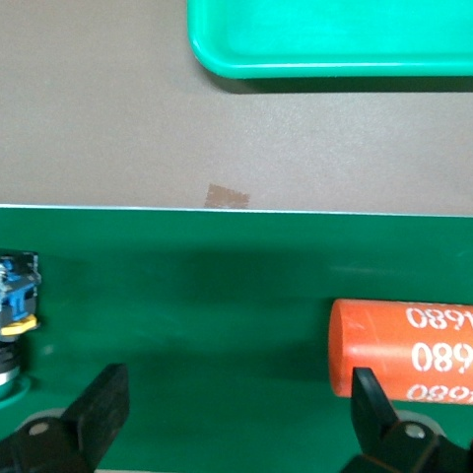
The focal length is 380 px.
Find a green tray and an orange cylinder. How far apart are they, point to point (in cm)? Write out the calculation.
Green tray: pixel (212, 301), depth ≈ 20.4 cm
Orange cylinder: pixel (429, 352), depth ≈ 16.8 cm
Gap across the image ≈ 10.3 cm
Depth gap = 20.4 - 16.8 = 3.6 cm
Straight-line distance = √(gap across the image² + depth gap²) = √(10.3² + 3.6²) = 10.9 cm
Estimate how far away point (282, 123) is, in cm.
26.1
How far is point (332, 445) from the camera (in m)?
0.210
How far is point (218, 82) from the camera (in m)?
0.259
